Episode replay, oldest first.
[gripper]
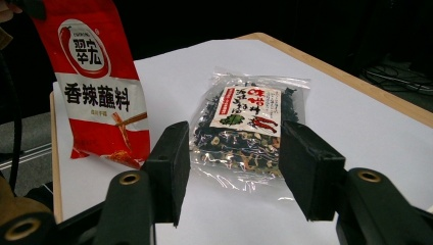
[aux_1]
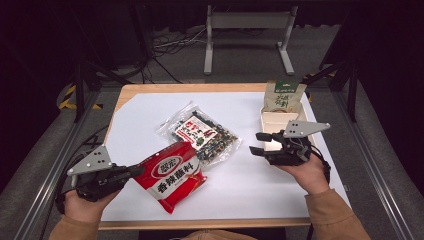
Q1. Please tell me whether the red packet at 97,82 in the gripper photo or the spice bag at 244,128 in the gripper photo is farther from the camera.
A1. The spice bag is farther.

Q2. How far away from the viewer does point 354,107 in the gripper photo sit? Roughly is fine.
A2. I'd say 38 cm.

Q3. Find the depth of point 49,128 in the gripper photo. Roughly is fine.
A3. Somewhere near 135 cm.

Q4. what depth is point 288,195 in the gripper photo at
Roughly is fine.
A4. I'd estimate 26 cm.

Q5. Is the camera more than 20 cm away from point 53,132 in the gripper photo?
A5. Yep

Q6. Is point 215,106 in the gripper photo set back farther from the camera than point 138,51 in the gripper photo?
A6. Nope

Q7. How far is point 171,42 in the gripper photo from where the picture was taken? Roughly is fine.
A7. That's 117 cm.

